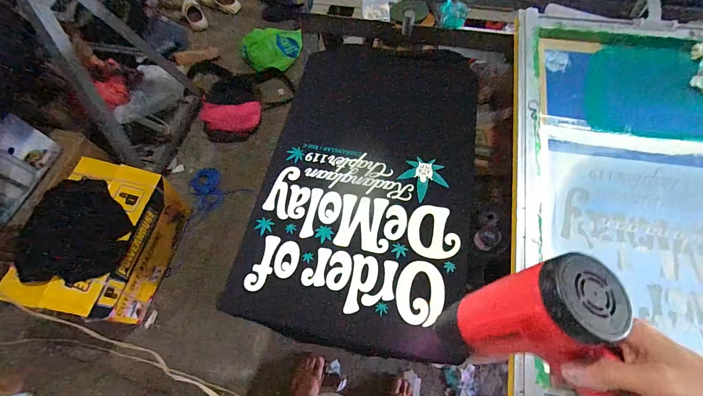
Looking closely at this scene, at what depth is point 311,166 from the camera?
0.663 m

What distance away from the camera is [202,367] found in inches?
52.39

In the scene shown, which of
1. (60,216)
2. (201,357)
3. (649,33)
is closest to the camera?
(649,33)

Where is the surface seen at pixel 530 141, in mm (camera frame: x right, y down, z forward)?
(330, -103, 594)

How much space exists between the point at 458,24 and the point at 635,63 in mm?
372

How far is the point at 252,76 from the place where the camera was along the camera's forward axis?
1.991 meters

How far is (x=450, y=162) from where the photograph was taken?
65.0cm

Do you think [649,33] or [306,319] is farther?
[649,33]

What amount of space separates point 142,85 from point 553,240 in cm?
200.3

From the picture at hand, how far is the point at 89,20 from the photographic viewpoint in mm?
1441

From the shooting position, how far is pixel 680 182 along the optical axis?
58.5 cm

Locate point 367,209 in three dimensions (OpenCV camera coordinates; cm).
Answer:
(3.1, 2.2, 61.6)

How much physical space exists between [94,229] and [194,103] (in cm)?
86.3

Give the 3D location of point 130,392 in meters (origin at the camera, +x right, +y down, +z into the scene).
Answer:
(-0.879, 0.775, 1.284)

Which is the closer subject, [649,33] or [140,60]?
[649,33]

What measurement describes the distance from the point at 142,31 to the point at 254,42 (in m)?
0.835

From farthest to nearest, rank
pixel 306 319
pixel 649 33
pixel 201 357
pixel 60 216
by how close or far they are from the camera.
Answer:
pixel 201 357
pixel 60 216
pixel 649 33
pixel 306 319

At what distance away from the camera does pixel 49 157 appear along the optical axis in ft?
4.579

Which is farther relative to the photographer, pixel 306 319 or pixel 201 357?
pixel 201 357

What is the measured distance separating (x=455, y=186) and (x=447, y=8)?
52.6 centimetres

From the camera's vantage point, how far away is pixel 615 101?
26.41 inches

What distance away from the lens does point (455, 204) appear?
613 millimetres

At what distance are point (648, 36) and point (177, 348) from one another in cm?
180.1
